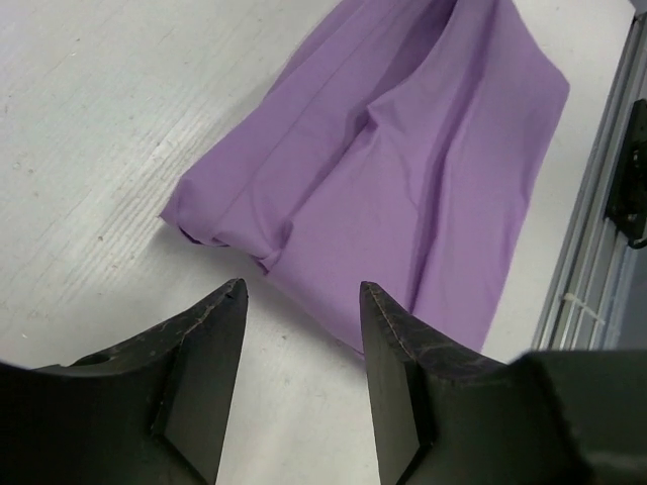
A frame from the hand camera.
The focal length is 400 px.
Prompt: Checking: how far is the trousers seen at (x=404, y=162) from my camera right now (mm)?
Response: 303

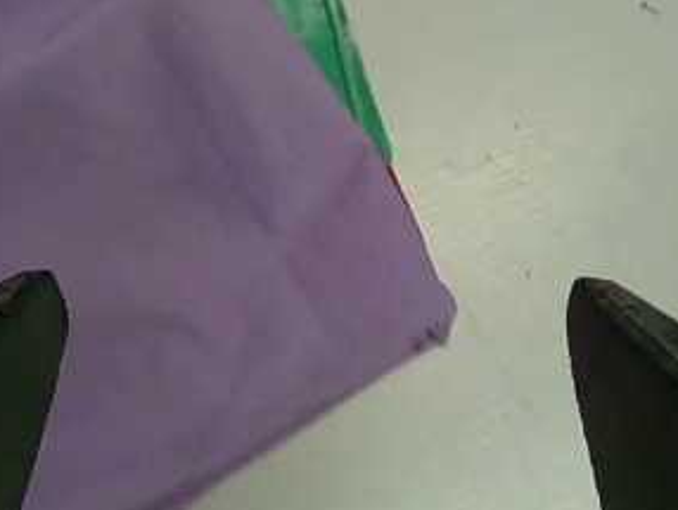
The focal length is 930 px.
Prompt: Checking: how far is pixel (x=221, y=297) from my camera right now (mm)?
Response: 261

